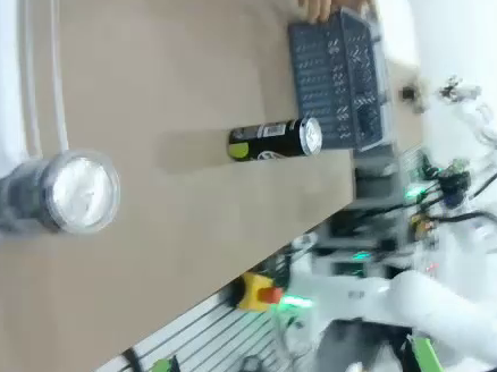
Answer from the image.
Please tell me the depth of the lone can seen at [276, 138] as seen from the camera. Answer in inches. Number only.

23.5

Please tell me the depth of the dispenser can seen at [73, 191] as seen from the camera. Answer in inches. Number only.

9.6

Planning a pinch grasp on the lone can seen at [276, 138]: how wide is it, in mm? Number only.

53

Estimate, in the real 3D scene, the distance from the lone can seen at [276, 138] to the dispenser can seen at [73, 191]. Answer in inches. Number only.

15.4

